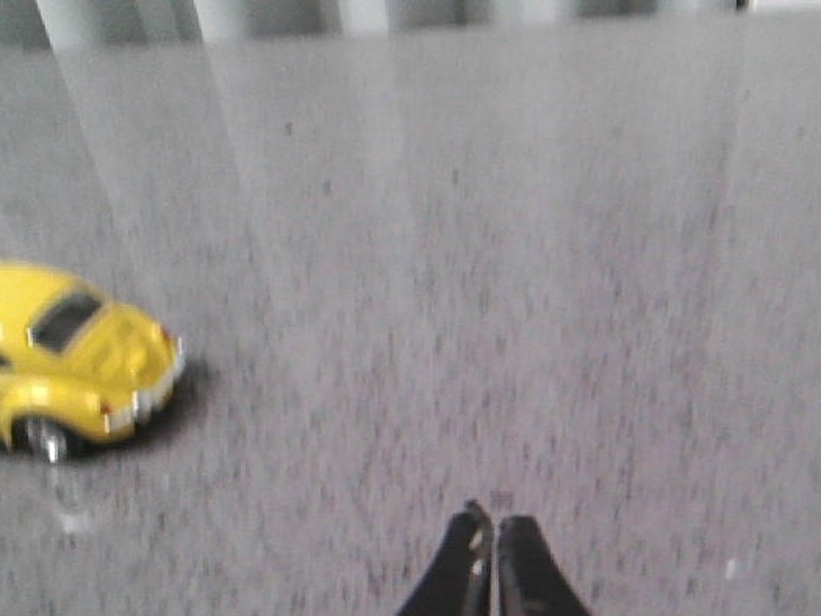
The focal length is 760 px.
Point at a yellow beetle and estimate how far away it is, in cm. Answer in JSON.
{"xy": [86, 366], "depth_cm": 20.4}
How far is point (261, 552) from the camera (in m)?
0.18
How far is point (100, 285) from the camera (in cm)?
29.6
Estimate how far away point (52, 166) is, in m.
0.40
